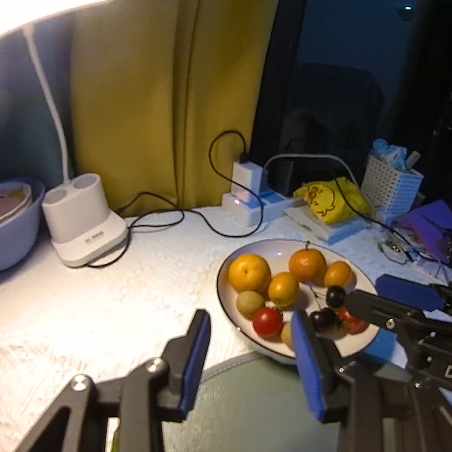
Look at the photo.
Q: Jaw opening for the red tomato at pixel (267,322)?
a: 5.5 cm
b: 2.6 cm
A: b
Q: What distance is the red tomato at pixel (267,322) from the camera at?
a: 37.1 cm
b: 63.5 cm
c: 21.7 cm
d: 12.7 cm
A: c
